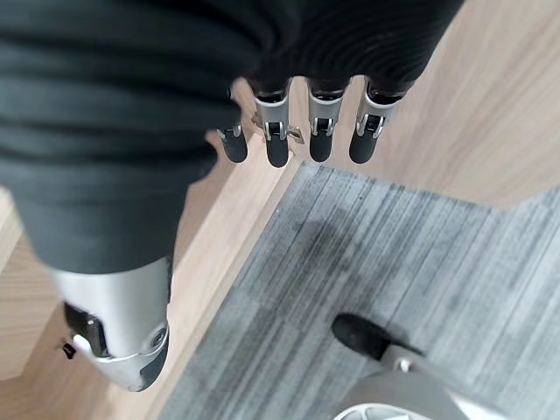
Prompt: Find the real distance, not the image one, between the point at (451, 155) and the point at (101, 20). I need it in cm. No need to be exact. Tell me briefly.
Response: Around 49 centimeters.

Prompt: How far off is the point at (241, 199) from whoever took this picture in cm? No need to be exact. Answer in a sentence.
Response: It's 63 centimeters away.

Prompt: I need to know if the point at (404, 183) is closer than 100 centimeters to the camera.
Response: Yes

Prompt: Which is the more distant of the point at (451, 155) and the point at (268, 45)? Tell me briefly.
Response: The point at (451, 155), by depth.

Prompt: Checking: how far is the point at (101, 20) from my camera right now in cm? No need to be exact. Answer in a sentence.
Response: I'd estimate 4 centimeters.

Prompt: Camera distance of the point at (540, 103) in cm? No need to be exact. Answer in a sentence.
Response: I'd estimate 27 centimeters.

